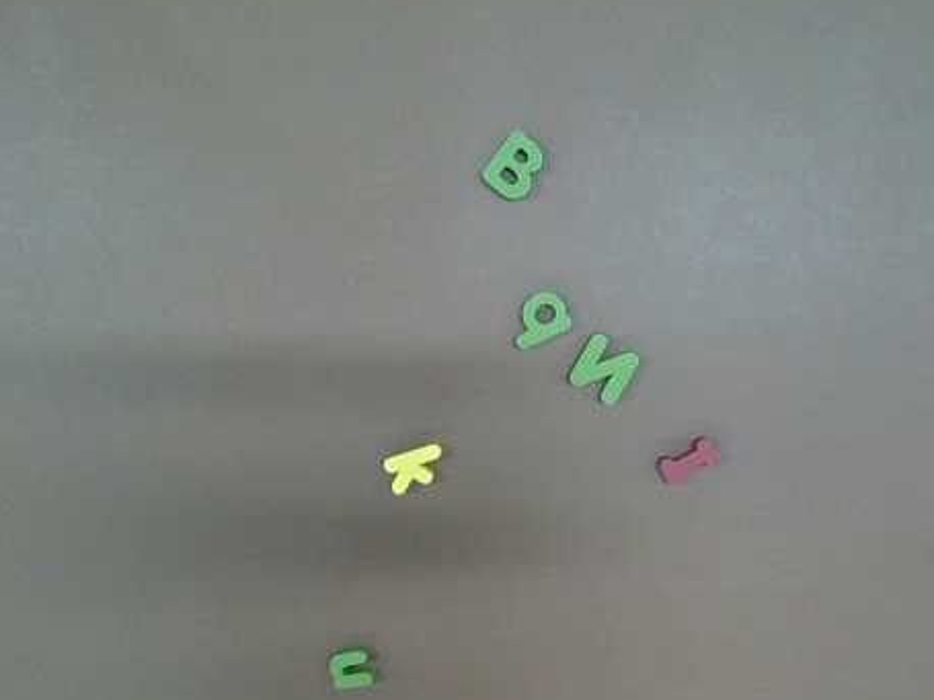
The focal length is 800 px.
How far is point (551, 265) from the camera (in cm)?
43.6
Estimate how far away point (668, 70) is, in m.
0.412
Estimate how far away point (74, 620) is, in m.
0.486
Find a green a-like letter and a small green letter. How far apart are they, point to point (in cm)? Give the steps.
Green a-like letter: pixel (518, 159), depth ≈ 42.3 cm
Small green letter: pixel (540, 331), depth ≈ 43.9 cm
Offset in the image plane ≈ 9.1 cm
Depth offset = 43.9 - 42.3 = 1.6 cm
Total distance = sqrt(offset in the image plane^2 + depth offset^2) = sqrt(9.1^2 + 1.6^2) = 9.2 cm
